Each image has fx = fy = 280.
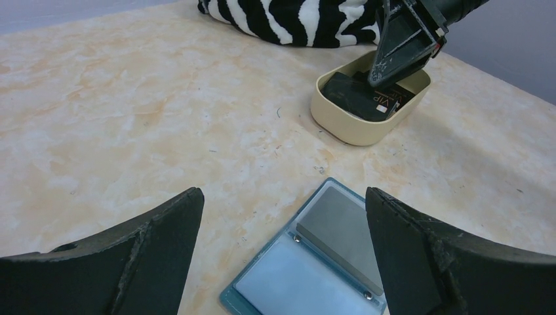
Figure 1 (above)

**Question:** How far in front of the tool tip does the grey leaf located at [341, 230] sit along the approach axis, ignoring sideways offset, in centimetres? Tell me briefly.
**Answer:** 2.8 centimetres in the pointing direction.

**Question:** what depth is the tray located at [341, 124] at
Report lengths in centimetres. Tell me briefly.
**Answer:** 32.2 centimetres from the camera.

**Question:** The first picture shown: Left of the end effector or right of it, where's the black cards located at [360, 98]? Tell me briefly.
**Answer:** Looks like right.

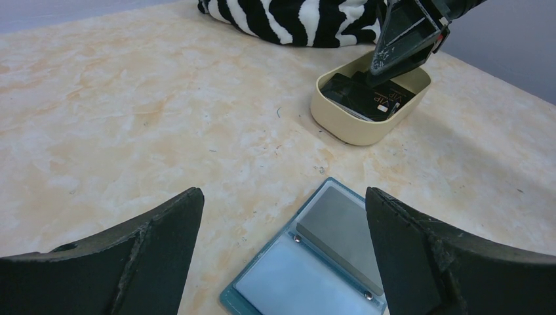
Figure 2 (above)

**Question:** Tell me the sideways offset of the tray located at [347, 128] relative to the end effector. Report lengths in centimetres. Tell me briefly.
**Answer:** 7.3 centimetres right or so.

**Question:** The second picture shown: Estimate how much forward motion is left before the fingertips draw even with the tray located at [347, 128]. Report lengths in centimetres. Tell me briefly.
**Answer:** About 15.1 centimetres along the axis.

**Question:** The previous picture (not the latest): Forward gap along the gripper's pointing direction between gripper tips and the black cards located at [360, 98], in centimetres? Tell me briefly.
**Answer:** 19.4 centimetres forward.

